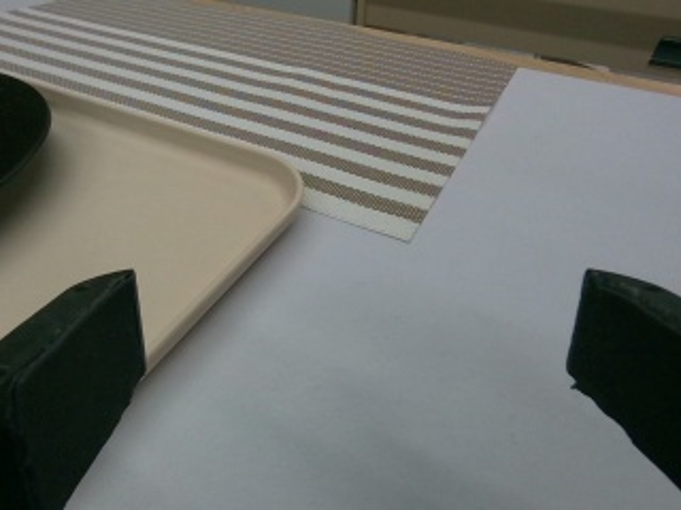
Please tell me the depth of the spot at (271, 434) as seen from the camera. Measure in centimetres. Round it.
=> 13 centimetres
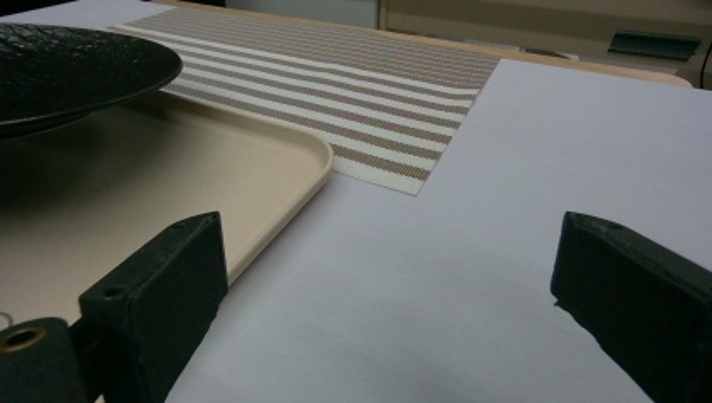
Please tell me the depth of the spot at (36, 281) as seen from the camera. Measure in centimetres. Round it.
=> 16 centimetres
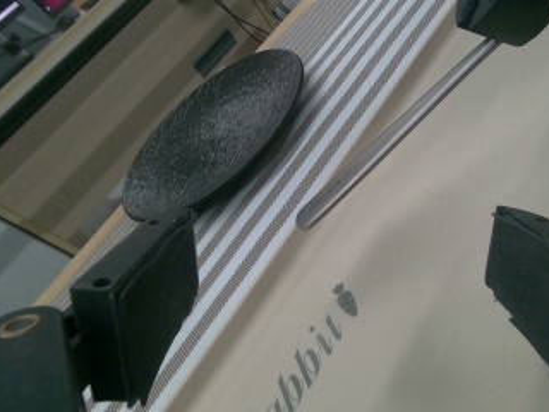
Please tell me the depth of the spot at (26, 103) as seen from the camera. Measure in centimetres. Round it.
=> 92 centimetres
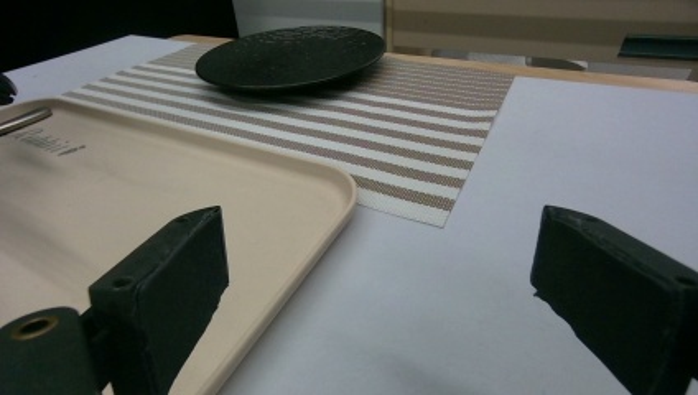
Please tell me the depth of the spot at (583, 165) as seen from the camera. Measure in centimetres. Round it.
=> 23 centimetres
